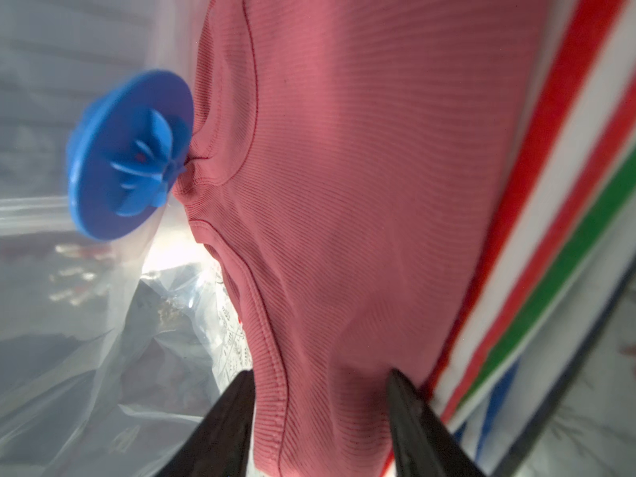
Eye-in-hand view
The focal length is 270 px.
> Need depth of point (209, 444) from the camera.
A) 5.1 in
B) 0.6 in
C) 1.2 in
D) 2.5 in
D
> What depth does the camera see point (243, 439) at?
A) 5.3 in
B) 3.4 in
B
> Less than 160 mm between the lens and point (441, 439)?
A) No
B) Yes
B
